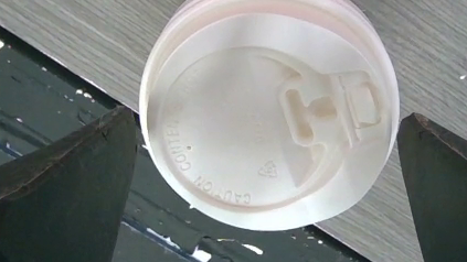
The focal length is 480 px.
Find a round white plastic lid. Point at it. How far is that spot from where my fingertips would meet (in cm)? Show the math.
Where the fingertips would meet: at (266, 123), depth ≈ 14.9 cm
Round white plastic lid: at (269, 95), depth ≈ 14.5 cm
Forward = object depth - fingertip depth = 14.5 - 14.9 = -0.4 cm
Right of the fingertips ≈ 0.1 cm
Down from the fingertips ≈ -0.9 cm
Straight-line distance = √(forward² + right² + down²) = √((-0.4)² + 0.1² + (-0.9)²) = 1.0 cm
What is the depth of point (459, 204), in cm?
10.1
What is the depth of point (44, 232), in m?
0.091
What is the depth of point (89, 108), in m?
0.282
